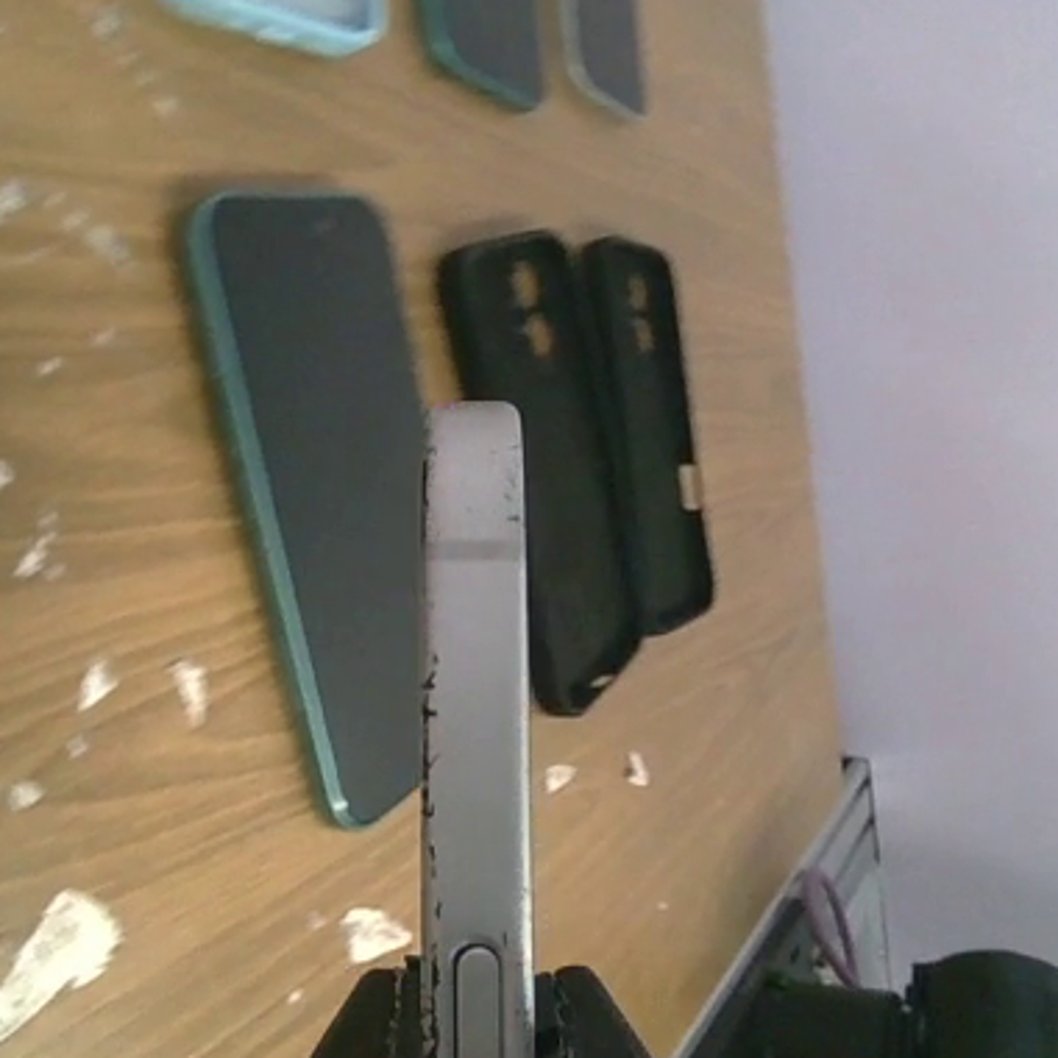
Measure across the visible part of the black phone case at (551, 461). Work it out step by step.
Physical size ≈ 15.3 cm
Endpoints: (498, 241), (605, 685)
Apparent size = √((605 − 498)² + (685 − 241)²) = 457 px
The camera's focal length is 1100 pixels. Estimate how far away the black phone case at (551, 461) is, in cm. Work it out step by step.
Distance from the camera = focal length × physical size / apparent size = 1100 × 15.3 / 457 = 36.8 cm
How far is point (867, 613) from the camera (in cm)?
75.1
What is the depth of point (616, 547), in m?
0.401
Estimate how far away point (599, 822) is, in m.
0.393
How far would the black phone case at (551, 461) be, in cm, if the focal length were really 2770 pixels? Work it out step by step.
Distance from the camera = focal length × physical size / apparent size = 2770 × 15.3 / 457 = 92.7 cm
